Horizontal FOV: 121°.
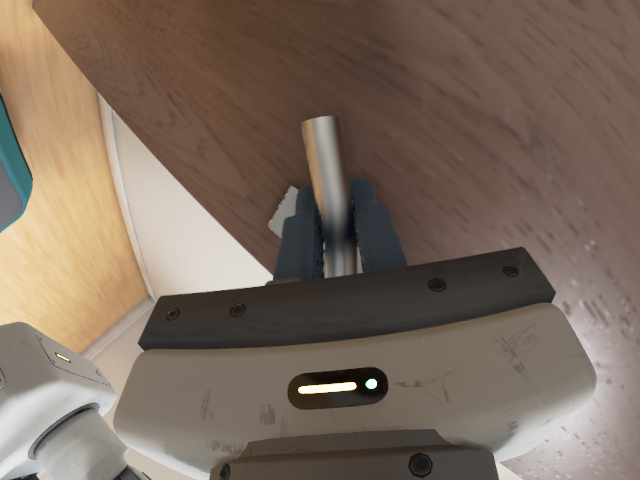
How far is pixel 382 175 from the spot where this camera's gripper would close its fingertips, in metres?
0.035

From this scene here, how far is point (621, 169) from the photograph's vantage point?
0.103 meters

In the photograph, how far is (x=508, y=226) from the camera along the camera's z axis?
0.150 metres

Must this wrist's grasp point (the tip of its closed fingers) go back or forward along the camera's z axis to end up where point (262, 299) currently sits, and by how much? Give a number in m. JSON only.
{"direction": "back", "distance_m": 0.085}

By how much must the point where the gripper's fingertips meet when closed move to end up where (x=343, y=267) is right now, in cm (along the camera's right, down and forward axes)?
(0.2, 3.5, -2.8)

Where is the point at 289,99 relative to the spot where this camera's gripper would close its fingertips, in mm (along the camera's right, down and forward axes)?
(-28, -69, 20)

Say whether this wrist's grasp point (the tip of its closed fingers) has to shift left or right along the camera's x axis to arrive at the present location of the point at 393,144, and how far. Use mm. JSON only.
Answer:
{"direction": "right", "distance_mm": 33}

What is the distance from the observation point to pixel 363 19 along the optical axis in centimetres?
14.0

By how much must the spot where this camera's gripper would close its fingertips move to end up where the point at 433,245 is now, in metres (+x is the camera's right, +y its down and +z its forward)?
(0.061, 0.026, 0.015)

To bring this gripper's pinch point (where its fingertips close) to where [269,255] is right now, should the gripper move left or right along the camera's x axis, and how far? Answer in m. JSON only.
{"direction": "left", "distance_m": 0.049}

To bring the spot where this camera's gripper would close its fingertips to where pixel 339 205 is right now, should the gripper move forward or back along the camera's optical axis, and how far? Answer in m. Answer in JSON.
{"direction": "back", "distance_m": 0.036}

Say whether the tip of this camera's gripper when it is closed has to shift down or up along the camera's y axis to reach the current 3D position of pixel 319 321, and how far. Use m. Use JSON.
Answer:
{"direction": "down", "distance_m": 0.041}

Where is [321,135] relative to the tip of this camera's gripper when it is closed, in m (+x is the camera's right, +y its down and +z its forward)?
(-0.008, -0.020, -0.043)

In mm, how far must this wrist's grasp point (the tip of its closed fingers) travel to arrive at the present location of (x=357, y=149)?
37

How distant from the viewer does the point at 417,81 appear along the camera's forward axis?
14.4 cm

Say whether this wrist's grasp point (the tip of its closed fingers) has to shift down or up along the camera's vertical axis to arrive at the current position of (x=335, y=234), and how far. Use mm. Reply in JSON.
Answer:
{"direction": "down", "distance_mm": 20}

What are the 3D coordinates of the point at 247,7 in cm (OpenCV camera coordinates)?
(-5.1, -16.3, 16.5)

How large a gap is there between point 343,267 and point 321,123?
0.063 m
